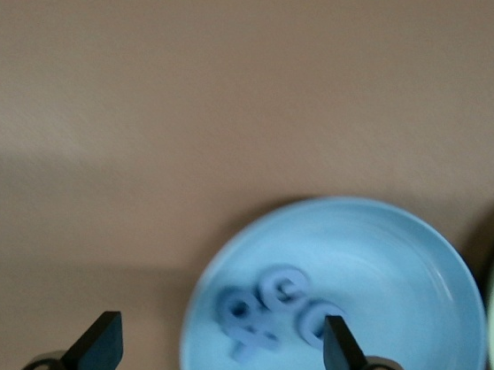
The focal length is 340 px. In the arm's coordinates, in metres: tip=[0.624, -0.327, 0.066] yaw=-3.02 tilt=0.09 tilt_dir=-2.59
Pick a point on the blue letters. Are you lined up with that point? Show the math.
Blue letters: pixel (266, 297)
Going straight down, the gripper lands at: (222, 293)
Gap right in the image ≈ 0.029 m
Gap up in the image ≈ -0.005 m
Image right, in the arm's axes = (cos(yaw), sin(yaw)) = (cos(-3.02), sin(-3.02)) = (-0.993, -0.121)
Image up, in the arm's axes = (-sin(yaw), cos(yaw)) = (0.121, -0.993)
Move = gap right · image right + gap up · image up = 0.029 · (-0.993, -0.121) + (-0.005) · (0.121, -0.993) = (-0.029, 0.001) m
New position = tip + move = (0.624, -0.327) + (-0.029, 0.001) = (0.595, -0.326) m
Length of the move = √((-0.029)² + 0.001²) = 0.029 m
Lined up (within 0.02 m)? 0.029 ≥ 0.02, so no
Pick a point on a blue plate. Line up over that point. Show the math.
Blue plate: pixel (420, 277)
Going straight down, the gripper lands at: (222, 293)
Gap right in the image ≈ 0.133 m
Gap up in the image ≈ 0.004 m
Image right, in the arm's axes = (cos(yaw), sin(yaw)) = (cos(-3.02), sin(-3.02)) = (-0.993, -0.121)
Image up, in the arm's axes = (-sin(yaw), cos(yaw)) = (0.121, -0.993)
Move = gap right · image right + gap up · image up = 0.133 · (-0.993, -0.121) + 0.004 · (0.121, -0.993) = (-0.132, -0.020) m
New position = tip + move = (0.624, -0.327) + (-0.132, -0.020) = (0.492, -0.347) m
Length of the move = √((-0.132)² + (-0.020)²) = 0.134 m
Already lined up (within 0.02 m)? 0.134 ≥ 0.02, so no
